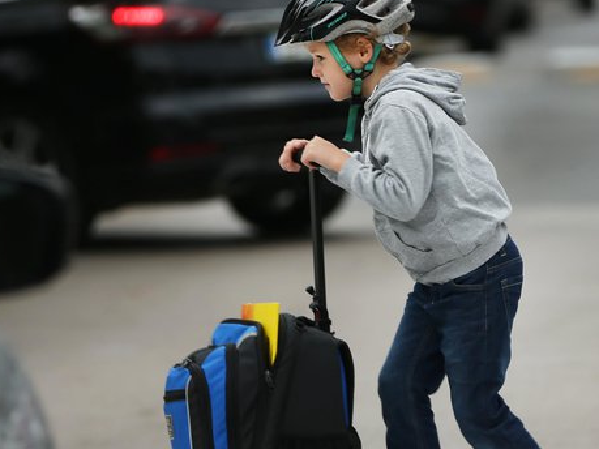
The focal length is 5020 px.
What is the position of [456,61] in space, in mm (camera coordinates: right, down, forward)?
(1697, -1760, 54403)

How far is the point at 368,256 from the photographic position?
2859 centimetres

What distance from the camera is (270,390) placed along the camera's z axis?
12.2 metres

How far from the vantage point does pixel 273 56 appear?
28.5 m

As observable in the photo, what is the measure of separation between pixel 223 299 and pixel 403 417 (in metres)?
12.6

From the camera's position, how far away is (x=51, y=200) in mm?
7529

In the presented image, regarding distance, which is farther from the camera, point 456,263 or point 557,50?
point 557,50

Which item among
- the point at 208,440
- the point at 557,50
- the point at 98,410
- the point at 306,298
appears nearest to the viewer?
the point at 208,440

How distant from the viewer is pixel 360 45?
12.4m

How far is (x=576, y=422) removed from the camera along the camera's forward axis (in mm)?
18585

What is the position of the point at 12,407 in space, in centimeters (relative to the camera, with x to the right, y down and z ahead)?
(-47, 30, 815)

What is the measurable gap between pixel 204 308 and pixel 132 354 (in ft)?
7.72

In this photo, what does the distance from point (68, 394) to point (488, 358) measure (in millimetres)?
8462

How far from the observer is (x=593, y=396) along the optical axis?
64.5 feet

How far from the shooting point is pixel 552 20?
2669 inches

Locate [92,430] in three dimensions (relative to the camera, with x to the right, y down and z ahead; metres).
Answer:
(-0.79, 0.78, 19.15)

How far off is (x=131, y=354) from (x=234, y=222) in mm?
10048

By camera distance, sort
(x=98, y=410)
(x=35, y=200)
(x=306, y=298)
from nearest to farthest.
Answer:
(x=35, y=200) → (x=98, y=410) → (x=306, y=298)

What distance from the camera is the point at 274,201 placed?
30.7 metres

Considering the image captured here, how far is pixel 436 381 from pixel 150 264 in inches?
631

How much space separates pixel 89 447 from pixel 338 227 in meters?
13.2

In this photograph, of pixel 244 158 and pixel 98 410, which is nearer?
pixel 98 410

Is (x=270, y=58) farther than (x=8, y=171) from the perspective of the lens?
Yes
